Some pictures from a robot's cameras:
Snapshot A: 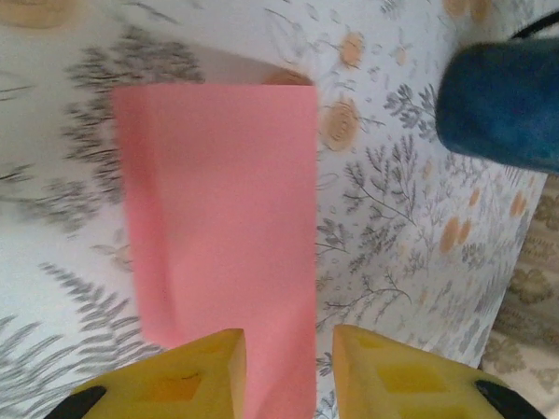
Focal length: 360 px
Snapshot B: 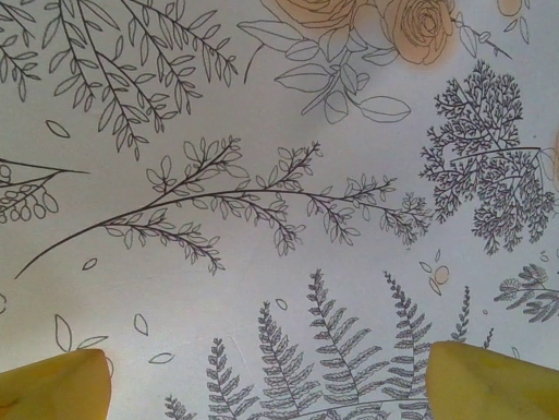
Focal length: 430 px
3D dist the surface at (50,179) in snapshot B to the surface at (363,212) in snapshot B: 9.3 cm
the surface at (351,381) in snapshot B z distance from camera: 15.2 cm
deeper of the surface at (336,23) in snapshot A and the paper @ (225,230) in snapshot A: The surface at (336,23) in snapshot A
